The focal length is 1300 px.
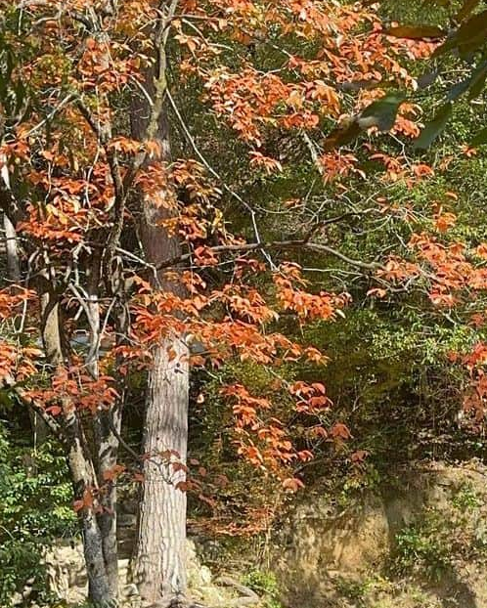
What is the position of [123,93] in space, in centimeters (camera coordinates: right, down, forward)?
(-89, -158, 1010)

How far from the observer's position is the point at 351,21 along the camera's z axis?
327 inches

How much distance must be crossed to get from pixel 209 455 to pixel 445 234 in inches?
169

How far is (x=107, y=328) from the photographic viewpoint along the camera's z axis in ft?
30.8

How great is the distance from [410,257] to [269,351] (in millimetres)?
2043

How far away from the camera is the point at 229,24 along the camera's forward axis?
28.9 ft

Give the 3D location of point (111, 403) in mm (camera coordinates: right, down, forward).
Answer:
(-813, 618, 8109)

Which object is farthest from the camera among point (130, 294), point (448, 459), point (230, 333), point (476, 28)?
point (448, 459)

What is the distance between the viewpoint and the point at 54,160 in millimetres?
8115

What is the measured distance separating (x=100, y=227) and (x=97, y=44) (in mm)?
1855

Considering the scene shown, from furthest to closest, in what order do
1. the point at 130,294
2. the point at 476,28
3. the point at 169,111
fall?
the point at 169,111, the point at 130,294, the point at 476,28

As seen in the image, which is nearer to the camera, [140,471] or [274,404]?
[140,471]

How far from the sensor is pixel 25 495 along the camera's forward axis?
326 inches

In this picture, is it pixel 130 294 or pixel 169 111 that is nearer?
pixel 130 294

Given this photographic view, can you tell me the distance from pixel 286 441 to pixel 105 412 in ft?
4.01

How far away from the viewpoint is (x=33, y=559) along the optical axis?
799cm

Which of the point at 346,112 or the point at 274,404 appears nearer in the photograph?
the point at 346,112

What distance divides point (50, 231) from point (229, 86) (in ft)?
4.96

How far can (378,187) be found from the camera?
37.4 feet

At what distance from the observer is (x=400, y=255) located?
1005 centimetres

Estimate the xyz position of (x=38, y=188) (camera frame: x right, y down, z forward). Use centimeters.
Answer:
(-138, -78, 907)

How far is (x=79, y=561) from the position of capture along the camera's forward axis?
12.1 meters

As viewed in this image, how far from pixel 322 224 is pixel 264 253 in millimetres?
489
